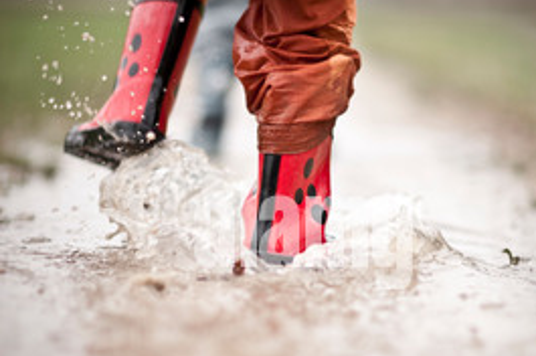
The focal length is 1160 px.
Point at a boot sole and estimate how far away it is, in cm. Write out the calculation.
Location: (110, 142)
Edge pixels: (63, 146), (162, 138)
Size in pixels = √((162 - 63)² + (146 - 138)²) = 99 px
True size ≈ 10.1 cm
Distance = focal length · true size / size in pixels = 1160 · 10.1 / 99 = 118.3 cm
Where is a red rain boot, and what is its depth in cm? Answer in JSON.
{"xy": [146, 63], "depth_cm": 118.5}
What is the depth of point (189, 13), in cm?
119.4
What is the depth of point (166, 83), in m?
1.189
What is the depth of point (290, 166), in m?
1.106
